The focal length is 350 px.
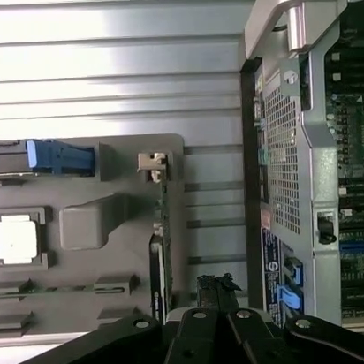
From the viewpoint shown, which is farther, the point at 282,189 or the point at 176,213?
the point at 176,213

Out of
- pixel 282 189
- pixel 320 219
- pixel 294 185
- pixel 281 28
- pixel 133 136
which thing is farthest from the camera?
pixel 133 136

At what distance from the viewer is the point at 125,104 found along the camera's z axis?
1.235 ft

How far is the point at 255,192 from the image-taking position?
14.07 inches

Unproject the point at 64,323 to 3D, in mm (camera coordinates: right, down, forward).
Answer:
(-125, 151, 377)

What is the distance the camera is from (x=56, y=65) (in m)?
0.38

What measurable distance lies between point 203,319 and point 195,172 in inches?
10.89

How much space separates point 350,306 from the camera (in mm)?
357

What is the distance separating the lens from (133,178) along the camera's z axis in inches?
14.67

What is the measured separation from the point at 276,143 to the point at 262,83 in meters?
0.07

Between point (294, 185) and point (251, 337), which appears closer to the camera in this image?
point (251, 337)

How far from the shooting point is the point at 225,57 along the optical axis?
371mm

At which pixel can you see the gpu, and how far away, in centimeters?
(158, 247), 30.0 centimeters

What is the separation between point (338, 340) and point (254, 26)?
0.25 meters

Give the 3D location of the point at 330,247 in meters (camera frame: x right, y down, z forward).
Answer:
(0.091, 0.040, 0.208)

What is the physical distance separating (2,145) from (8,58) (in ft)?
0.66

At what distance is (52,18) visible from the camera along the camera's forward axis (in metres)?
0.38

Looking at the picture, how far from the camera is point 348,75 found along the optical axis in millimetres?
346
